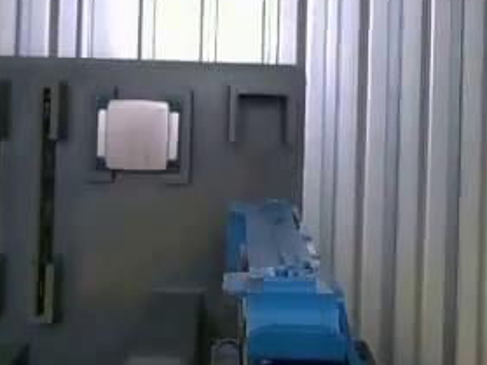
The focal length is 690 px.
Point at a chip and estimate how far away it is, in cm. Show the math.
Position in the image: (142, 135)
Edges: (96, 136), (180, 136)
Size in the image = 180 - 96 = 84 px
True size ≈ 5.0 cm
Depth = focal length × true size / size in the image = 690 × 5.0 / 84 = 41.1 cm
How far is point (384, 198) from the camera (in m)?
0.435
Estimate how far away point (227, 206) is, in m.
0.425
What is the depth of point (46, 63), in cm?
42.6
